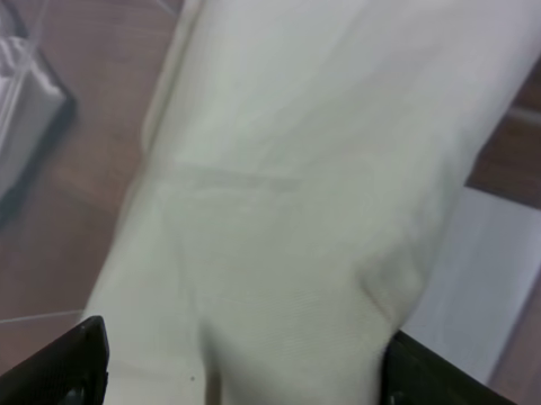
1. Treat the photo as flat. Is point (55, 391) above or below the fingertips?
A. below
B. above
A.
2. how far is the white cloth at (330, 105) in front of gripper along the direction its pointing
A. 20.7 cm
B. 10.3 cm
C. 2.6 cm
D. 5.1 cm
B.
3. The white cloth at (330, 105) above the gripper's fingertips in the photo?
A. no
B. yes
B.
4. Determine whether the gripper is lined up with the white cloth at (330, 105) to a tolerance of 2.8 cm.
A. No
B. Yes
A.
